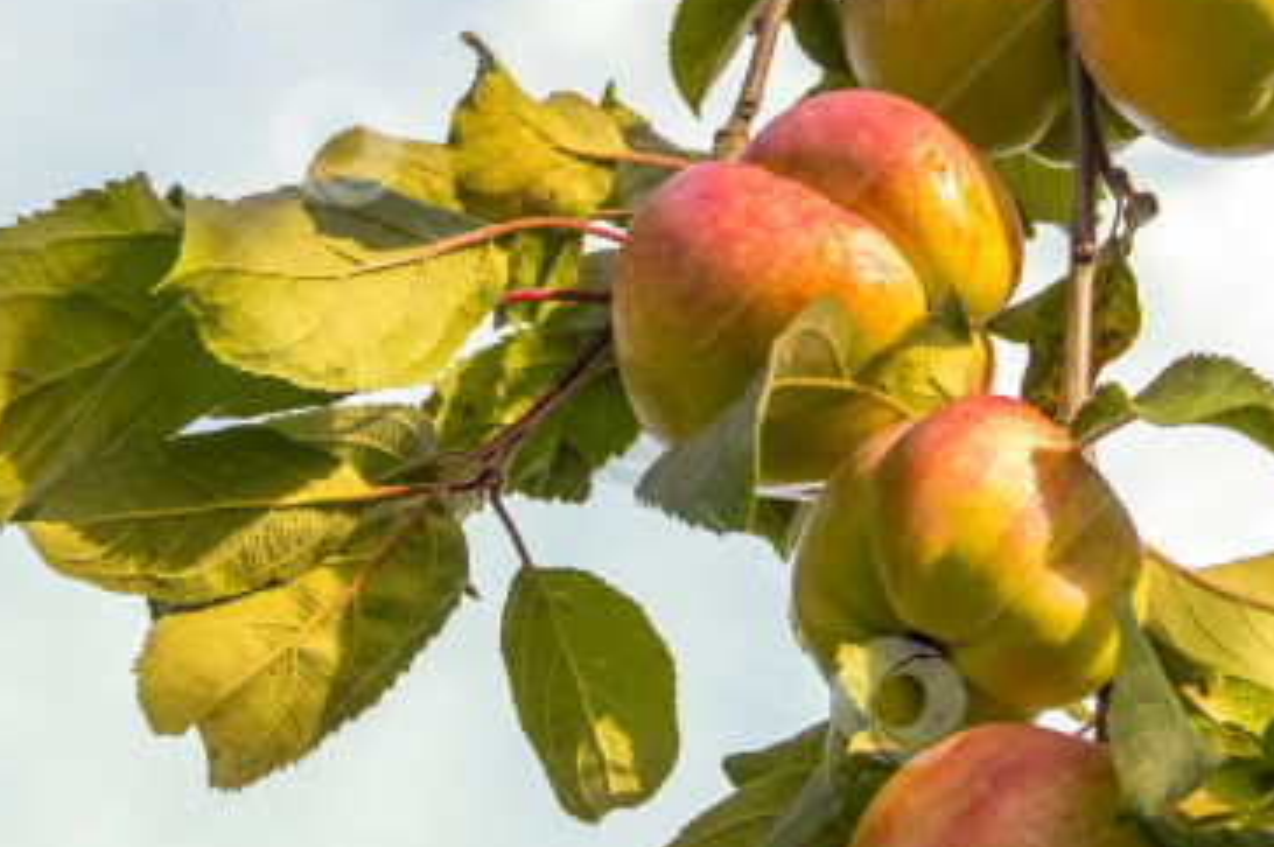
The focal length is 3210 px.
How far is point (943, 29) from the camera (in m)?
0.645
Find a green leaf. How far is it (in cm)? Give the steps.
Position in the image: (225, 502)
Edges: (36, 554), (439, 442)
Size in pixels = sqrt((439 - 36)**2 + (554 - 442)**2) = 418 px
True size ~ 8.1 cm
Depth = focal length * true size / size in pixels = 3210 * 8.1 / 418 = 62.2 cm
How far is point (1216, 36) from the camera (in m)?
0.600
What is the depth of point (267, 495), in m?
0.623
